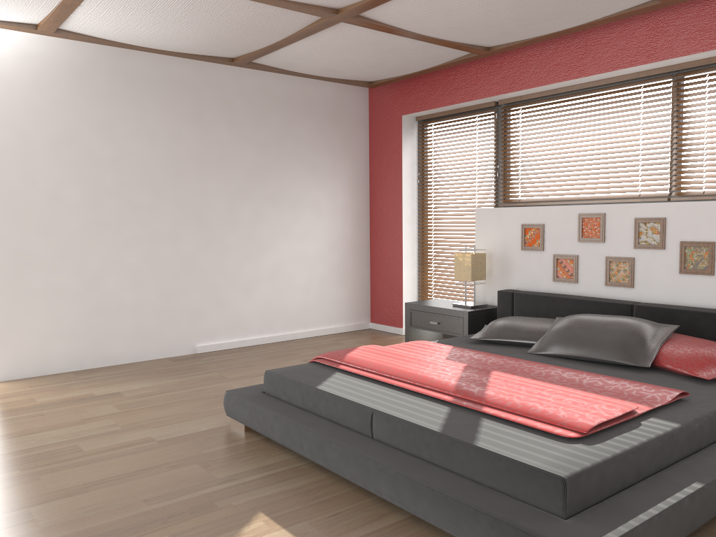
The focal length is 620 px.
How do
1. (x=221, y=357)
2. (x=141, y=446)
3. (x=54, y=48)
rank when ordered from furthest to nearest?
(x=221, y=357), (x=54, y=48), (x=141, y=446)

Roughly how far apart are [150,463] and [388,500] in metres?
1.18

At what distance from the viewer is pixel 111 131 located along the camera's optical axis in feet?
15.5

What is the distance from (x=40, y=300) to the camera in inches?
177

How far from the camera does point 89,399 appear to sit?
390 cm

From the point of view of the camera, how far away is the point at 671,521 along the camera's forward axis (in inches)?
77.0

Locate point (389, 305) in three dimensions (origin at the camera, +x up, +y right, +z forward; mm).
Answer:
(-372, 316, 6165)

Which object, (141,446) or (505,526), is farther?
(141,446)

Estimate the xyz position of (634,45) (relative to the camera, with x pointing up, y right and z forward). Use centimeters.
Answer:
(147, 182, 408)

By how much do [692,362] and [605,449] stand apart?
1247 mm

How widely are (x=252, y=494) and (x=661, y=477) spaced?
60.6 inches

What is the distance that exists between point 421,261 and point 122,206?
2767 mm

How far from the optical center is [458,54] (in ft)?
15.7

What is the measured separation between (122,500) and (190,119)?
136 inches

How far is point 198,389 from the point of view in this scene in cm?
410

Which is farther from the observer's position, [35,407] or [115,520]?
[35,407]

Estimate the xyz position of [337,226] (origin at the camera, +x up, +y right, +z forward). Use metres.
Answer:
(0.42, -0.20, 6.10)

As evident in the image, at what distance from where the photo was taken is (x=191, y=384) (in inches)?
167

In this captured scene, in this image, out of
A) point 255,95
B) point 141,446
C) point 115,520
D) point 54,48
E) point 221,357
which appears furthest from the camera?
point 255,95

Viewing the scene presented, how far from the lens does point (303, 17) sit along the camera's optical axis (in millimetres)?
3882

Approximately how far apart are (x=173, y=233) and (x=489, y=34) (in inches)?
113

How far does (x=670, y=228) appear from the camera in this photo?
3.86 m

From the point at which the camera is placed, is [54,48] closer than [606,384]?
No
